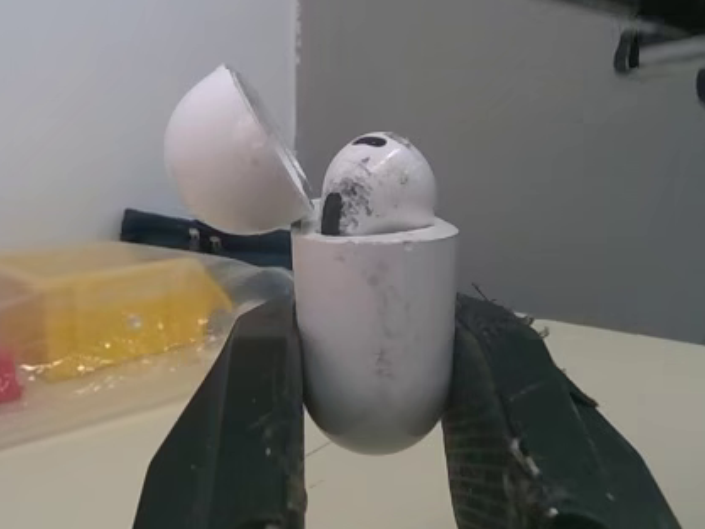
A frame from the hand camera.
Is the earbud case at pixel 372,345 more distant from the camera than 100mm?
1. Yes
2. No
Answer: 2.
Depth reading at the point at 514,450?
1. 42mm
2. 97mm
3. 148mm
4. 64mm
Answer: 4.
How far away from the viewer does the point at 222,379 sit?
1. 36mm
2. 73mm
Answer: 2.
